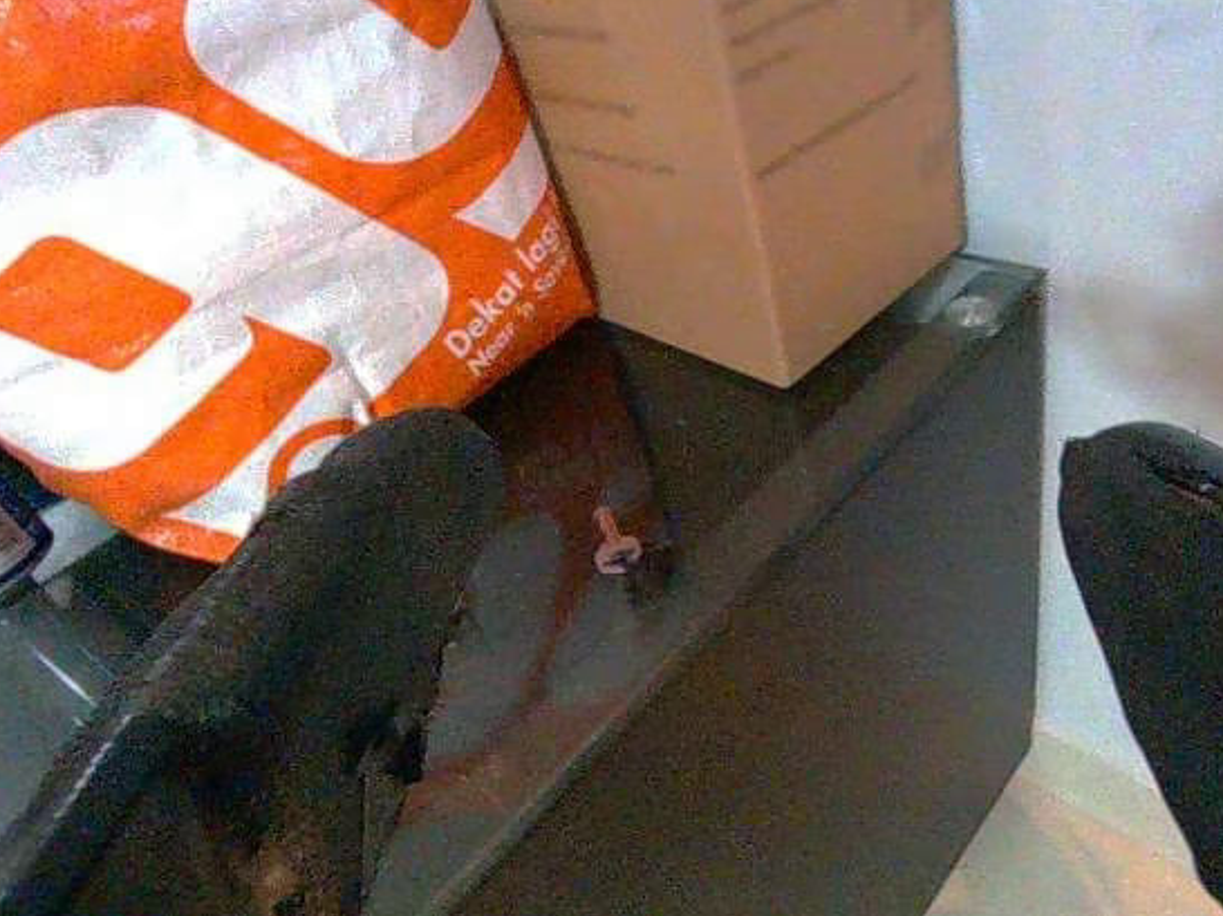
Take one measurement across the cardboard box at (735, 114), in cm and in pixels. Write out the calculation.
Physical size ≈ 21.9 cm
Edges: (542, 124), (956, 104)
Size in pixels = √((956 - 542)² + (124 - 104)²) = 414 px
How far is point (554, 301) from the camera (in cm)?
50.1
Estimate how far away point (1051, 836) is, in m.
0.77
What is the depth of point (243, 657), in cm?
6.1
